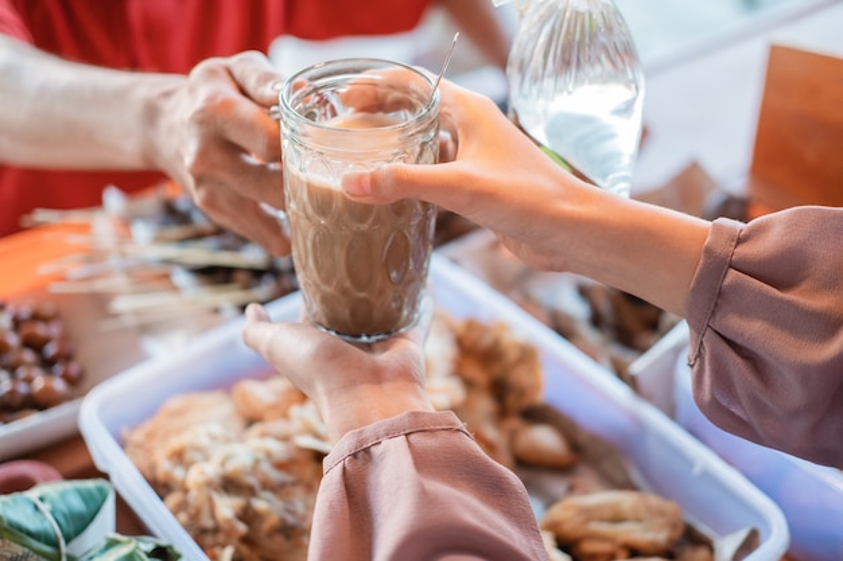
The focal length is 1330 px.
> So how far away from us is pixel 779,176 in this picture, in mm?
1037 millimetres from the camera.
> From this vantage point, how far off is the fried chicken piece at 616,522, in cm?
The camera is 77.6 centimetres from the fried chicken piece at 616,522.
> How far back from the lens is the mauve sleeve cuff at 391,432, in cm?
It's roughly 62.1 centimetres from the lens.
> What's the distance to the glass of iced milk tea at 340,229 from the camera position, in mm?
The camera is 672 millimetres from the glass of iced milk tea at 340,229.
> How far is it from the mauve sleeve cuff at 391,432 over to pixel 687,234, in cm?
Close to 16.9 centimetres.
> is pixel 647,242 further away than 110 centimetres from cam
No
